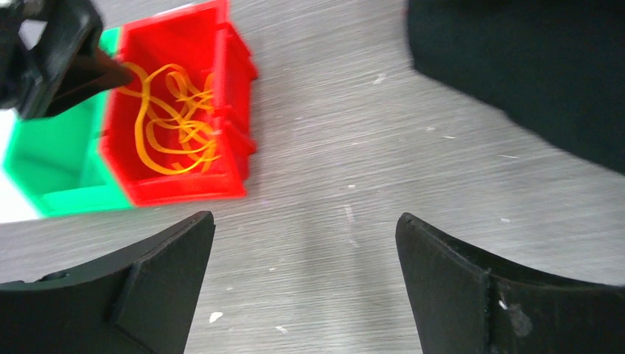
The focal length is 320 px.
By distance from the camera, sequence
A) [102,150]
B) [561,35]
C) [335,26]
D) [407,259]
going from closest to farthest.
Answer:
1. [407,259]
2. [561,35]
3. [102,150]
4. [335,26]

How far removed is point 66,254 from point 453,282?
0.416m

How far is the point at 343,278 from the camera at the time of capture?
10.57 inches

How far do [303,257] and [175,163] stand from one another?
17.5cm

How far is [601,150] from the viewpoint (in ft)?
0.769

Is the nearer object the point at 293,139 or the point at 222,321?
the point at 222,321

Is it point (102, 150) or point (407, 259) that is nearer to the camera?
point (407, 259)

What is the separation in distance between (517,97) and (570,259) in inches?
5.04

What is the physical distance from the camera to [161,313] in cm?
9.9

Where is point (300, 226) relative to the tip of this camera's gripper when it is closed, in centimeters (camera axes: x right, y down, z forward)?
(-0.5, 2.3, 14.3)

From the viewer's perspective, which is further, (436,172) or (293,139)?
(293,139)

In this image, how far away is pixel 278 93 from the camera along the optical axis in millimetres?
341

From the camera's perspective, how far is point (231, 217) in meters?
0.314

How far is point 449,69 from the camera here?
27.7 centimetres

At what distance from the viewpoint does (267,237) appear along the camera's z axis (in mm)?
297

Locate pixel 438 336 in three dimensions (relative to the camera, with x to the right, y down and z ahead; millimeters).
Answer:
(42, 50, 102)

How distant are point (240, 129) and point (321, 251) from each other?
5.28 inches

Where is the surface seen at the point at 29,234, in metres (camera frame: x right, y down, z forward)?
(-0.337, 0.064, 0.381)

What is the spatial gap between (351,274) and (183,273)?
7.03 inches

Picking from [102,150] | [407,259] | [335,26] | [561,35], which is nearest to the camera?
[407,259]

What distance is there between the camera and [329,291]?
268mm

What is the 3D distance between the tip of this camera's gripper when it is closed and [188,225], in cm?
5.1

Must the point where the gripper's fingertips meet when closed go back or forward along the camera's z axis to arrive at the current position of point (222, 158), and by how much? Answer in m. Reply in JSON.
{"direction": "forward", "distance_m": 0.115}

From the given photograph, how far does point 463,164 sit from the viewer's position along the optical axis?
0.881 feet

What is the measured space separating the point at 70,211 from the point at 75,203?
0.044ft

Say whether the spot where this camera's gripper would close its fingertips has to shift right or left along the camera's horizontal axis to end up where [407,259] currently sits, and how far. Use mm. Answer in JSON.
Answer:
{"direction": "right", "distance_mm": 44}

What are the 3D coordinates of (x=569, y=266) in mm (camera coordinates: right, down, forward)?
(189, 62, 228)
